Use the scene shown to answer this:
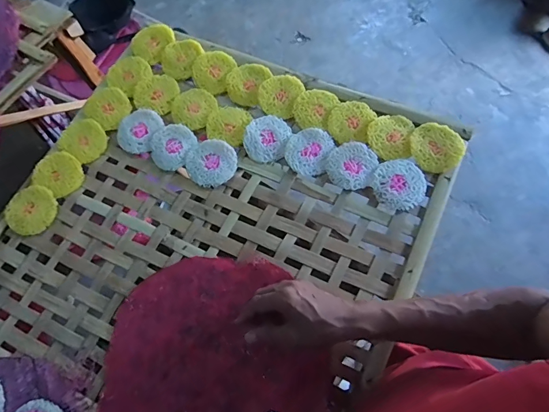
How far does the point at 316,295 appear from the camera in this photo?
44.9 centimetres

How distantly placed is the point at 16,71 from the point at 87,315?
0.414m

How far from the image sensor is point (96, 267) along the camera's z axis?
559 millimetres

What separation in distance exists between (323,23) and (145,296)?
1686 mm

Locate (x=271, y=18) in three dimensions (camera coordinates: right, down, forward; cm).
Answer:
(-1.6, -93.2, 187.2)

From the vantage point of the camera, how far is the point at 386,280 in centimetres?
52.6

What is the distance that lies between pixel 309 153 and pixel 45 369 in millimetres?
477

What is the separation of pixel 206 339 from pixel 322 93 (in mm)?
416

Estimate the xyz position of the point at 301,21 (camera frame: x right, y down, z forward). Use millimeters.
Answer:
(131, -901, 1844)

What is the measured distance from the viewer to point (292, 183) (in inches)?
22.98

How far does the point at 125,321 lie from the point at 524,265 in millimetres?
1391

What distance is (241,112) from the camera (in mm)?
629

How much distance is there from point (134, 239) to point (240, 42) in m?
1.539

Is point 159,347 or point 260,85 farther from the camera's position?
point 260,85

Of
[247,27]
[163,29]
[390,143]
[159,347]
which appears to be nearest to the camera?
[159,347]

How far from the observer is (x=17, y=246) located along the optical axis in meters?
0.580

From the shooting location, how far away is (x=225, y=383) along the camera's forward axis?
19.24 inches

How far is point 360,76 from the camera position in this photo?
1726mm

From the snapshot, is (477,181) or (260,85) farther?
(477,181)

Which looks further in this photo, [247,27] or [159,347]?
[247,27]

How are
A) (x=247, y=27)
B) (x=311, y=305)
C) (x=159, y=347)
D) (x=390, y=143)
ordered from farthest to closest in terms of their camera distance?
(x=247, y=27)
(x=390, y=143)
(x=159, y=347)
(x=311, y=305)

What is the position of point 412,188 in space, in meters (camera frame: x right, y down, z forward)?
(0.204, -0.025, 0.558)

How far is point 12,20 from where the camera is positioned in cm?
64.9
